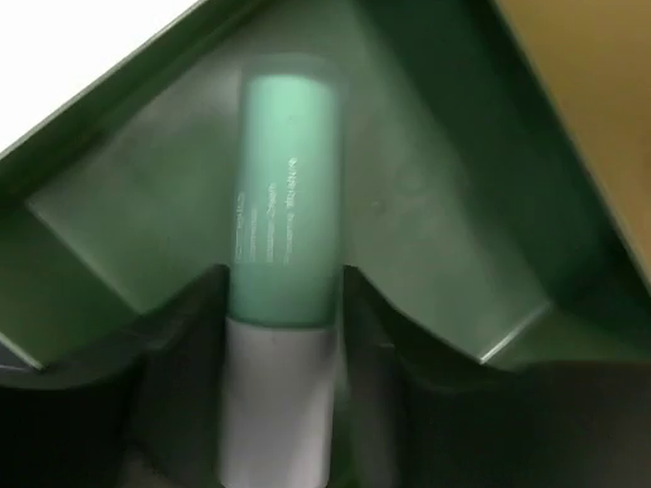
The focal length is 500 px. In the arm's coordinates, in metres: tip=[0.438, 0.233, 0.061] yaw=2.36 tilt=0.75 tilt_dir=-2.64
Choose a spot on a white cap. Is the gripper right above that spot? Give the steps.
White cap: pixel (279, 371)
Going straight down, the gripper lands at: (283, 276)
Offset right in the picture: about -0.006 m
Offset up in the picture: about -0.018 m
Picture right, in the arm's axes = (cos(yaw), sin(yaw)) = (cos(2.36), sin(2.36)) = (-0.710, 0.704)
Picture up, in the arm's axes = (-sin(yaw), cos(yaw)) = (-0.704, -0.710)
Move = offset right * picture right + offset up * picture up = -0.006 * (-0.710, 0.704) + (-0.018) * (-0.704, -0.710) = (0.017, 0.009) m
Target = tip + move = (0.438, 0.233) + (0.017, 0.009) = (0.455, 0.242) m
Length of the move = sqrt(0.017^2 + 0.009^2) = 0.019 m
Lined up (within 0.02 m)? 0.019 < 0.02, so yes
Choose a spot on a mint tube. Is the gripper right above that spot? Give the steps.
Mint tube: pixel (287, 219)
Going straight down, the gripper lands at: (283, 276)
Offset right in the picture: about -0.003 m
Offset up in the picture: about 0.021 m
Picture right, in the arm's axes = (cos(yaw), sin(yaw)) = (cos(2.36), sin(2.36)) = (-0.710, 0.704)
Picture up, in the arm's axes = (-sin(yaw), cos(yaw)) = (-0.704, -0.710)
Move = offset right * picture right + offset up * picture up = -0.003 * (-0.710, 0.704) + 0.021 * (-0.704, -0.710) = (-0.013, -0.017) m
Target = tip + move = (0.438, 0.233) + (-0.013, -0.017) = (0.425, 0.216) m
Length of the move = sqrt((-0.013)^2 + (-0.017)^2) = 0.021 m
Lined up (within 0.02 m)? 0.021 >= 0.02, so no
